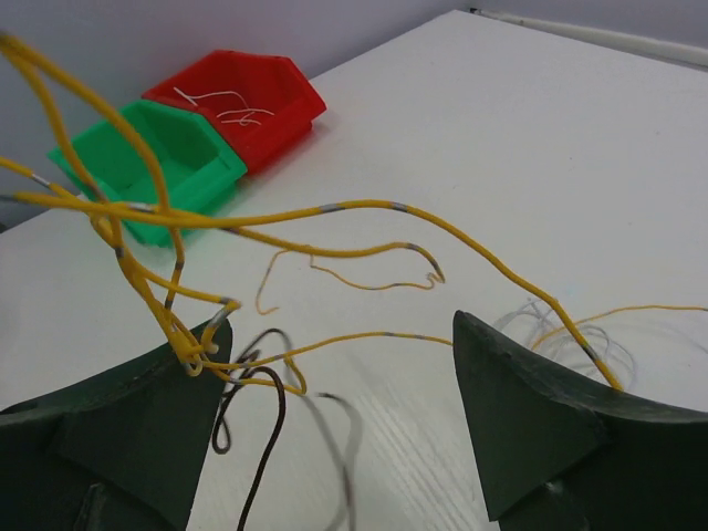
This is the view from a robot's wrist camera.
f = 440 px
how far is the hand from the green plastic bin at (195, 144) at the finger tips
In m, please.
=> 0.379 m
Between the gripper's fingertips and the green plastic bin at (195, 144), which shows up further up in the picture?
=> the green plastic bin at (195, 144)
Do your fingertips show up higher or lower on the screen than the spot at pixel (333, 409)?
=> higher
